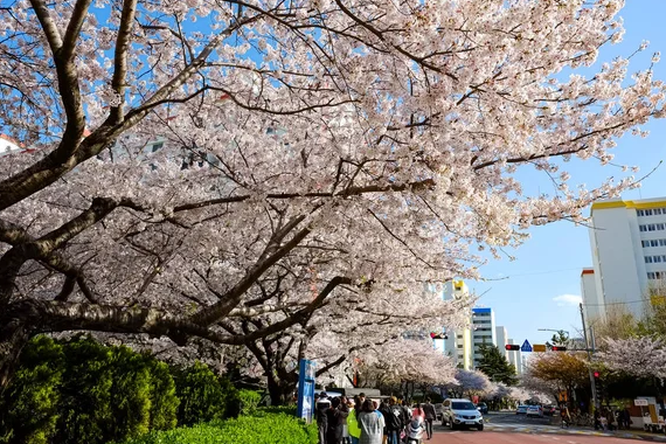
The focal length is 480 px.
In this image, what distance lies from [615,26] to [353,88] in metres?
2.70

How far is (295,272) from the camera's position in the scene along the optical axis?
10.2 meters

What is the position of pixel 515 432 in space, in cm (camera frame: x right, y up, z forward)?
(892, -1028, 2344)

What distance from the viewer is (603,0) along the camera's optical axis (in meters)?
4.52

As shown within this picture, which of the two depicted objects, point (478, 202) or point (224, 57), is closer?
point (478, 202)

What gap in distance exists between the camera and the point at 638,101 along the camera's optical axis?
542 centimetres

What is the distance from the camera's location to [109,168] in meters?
9.88

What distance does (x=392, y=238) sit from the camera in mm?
8079

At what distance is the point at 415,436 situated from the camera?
1225 cm

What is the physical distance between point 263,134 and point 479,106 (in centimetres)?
635

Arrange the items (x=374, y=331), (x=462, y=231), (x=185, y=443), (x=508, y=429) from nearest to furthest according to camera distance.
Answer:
(x=185, y=443), (x=462, y=231), (x=374, y=331), (x=508, y=429)

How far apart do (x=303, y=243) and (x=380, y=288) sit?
189 cm

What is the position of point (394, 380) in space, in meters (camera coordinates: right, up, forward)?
(5.90, -15.19, 46.21)

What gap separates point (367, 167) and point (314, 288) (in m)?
6.24

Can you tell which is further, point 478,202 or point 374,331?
point 374,331

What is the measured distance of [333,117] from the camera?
710cm

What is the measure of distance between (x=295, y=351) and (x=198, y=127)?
37.0 feet

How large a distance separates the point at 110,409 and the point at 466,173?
16.9ft

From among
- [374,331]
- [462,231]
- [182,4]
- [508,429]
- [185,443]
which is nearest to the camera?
[185,443]

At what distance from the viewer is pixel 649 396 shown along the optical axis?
29528 mm

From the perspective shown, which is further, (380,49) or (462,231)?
(462,231)

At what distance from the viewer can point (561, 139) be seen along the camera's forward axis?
5.84m

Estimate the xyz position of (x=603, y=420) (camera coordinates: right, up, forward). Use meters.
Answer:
(15.09, -11.04, 26.76)
